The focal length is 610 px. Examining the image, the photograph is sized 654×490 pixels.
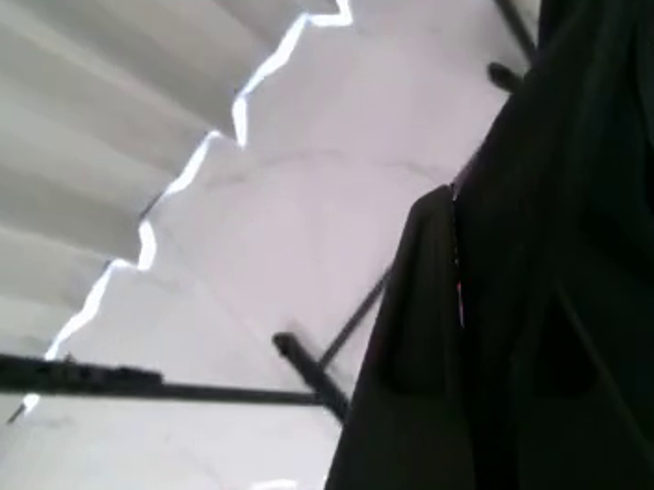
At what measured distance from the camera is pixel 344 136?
1.416 m

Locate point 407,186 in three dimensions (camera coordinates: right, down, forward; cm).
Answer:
(17.9, -12.5, 128.3)

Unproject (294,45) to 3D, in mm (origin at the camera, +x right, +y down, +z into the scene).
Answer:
(-78, -521, 1579)

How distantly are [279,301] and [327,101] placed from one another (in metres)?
0.497

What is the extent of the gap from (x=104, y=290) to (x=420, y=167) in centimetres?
93.5

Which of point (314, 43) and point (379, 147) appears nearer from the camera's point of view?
point (379, 147)

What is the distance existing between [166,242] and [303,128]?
472mm

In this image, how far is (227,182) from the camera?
5.152 feet

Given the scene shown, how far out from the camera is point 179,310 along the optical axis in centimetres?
154.2

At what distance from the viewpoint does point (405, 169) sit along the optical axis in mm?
1300

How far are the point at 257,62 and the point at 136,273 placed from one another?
0.636 m

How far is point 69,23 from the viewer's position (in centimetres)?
124.3

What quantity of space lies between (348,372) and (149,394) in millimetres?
482

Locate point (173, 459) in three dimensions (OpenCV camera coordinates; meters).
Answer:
(-0.333, 0.480, 1.416)

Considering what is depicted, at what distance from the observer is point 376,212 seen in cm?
131.3

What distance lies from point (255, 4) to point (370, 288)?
0.749 metres

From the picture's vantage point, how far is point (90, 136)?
143.7cm

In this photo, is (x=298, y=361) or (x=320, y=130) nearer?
(x=298, y=361)

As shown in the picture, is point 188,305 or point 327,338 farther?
point 188,305

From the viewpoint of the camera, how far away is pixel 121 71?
134.9cm

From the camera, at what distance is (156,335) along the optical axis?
1561mm
